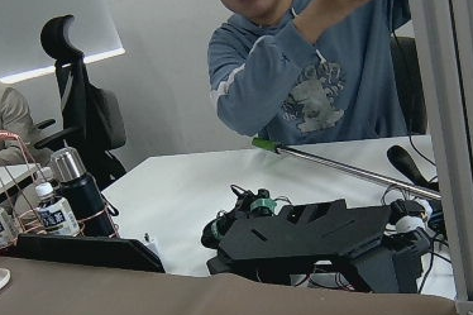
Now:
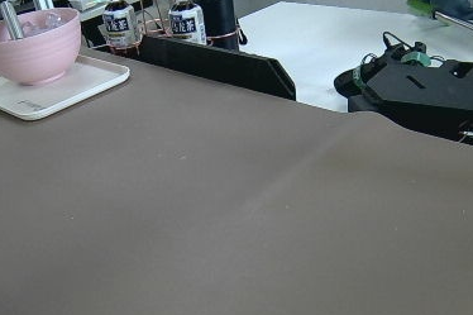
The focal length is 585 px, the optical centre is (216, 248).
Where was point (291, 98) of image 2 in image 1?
[159, 270]
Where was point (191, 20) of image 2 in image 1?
[59, 212]
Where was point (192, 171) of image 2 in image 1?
out of view
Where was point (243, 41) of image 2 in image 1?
[115, 213]
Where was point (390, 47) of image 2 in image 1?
[240, 196]
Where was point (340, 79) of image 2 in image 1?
[206, 231]
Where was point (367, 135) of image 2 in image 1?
[226, 298]
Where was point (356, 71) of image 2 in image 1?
[214, 226]
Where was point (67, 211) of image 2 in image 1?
out of view
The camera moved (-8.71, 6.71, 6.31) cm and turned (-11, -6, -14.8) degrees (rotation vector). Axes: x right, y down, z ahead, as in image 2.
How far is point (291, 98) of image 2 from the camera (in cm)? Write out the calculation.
In image 1: (159, 270)
Lens distortion: small
Without the rotation = (159, 270) rotated by (11, 6, 14.8) degrees = (230, 151)
Parallax in x = 230 - 291 = -61 px
Pixels from centre = 230 - 216 = 14 px
Depth = (focal length * move right - pixels from centre * move ahead) / parallax = (585 * (-8.71) - 14 * 6.31) / (-61) = (-5095.35 - 88.34) / (-61) = -5183.69 / (-61) = 85.0 cm
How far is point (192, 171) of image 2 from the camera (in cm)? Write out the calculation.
In image 1: out of view, so can't triangulate
Estimated depth: about 72.1 cm
